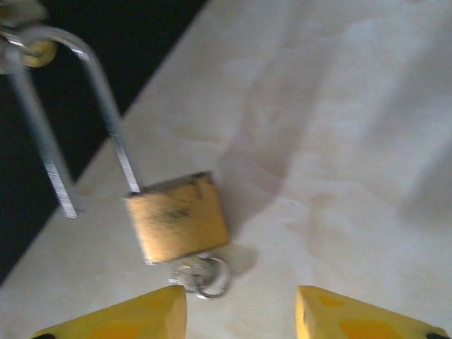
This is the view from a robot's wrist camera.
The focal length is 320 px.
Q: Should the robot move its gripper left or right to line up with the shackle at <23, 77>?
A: left
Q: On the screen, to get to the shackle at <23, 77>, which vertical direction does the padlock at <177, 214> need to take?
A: up
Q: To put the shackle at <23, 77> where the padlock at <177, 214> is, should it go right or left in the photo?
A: right
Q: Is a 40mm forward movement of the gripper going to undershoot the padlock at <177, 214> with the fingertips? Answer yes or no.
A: No
